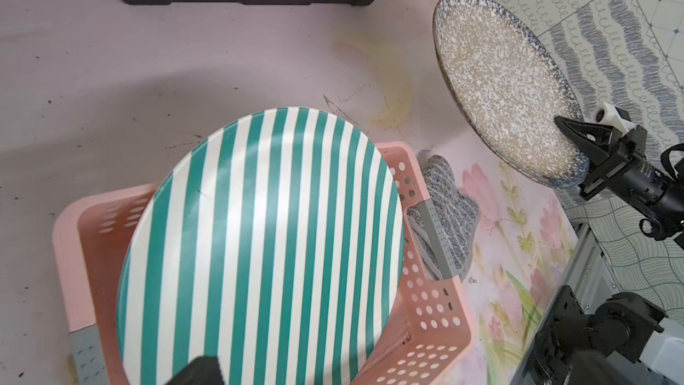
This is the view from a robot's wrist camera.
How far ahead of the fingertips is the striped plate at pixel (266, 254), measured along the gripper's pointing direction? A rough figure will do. 16 cm.
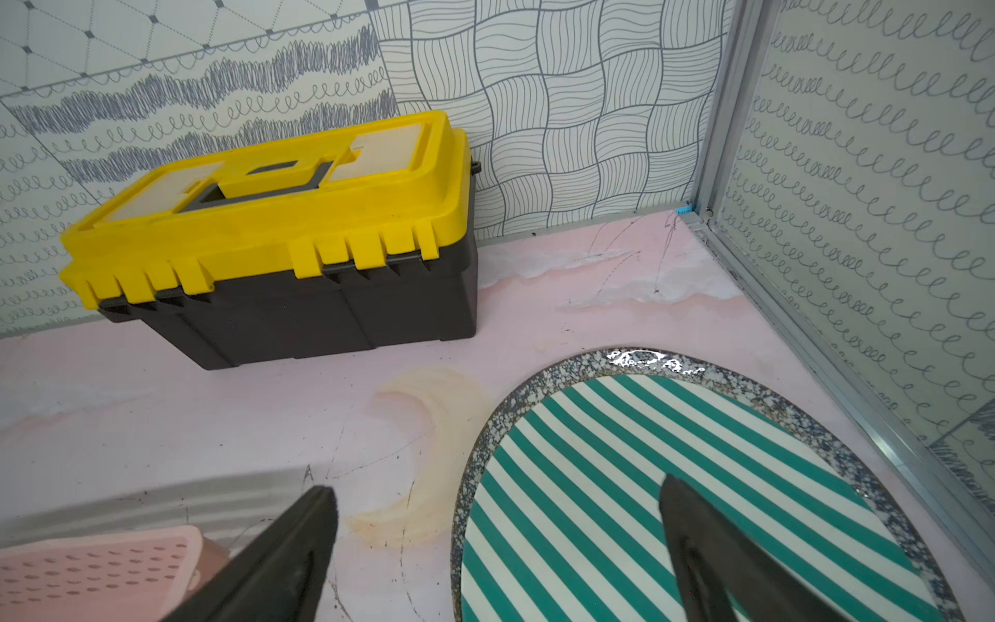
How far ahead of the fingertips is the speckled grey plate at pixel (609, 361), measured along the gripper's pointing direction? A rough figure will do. 20 cm.
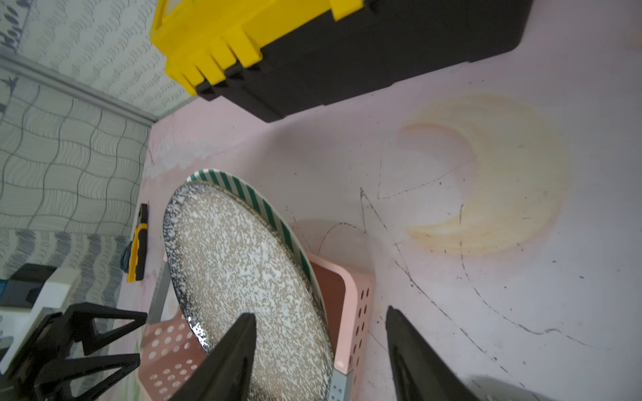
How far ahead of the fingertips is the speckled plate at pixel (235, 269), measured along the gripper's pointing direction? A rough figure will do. 12 cm.
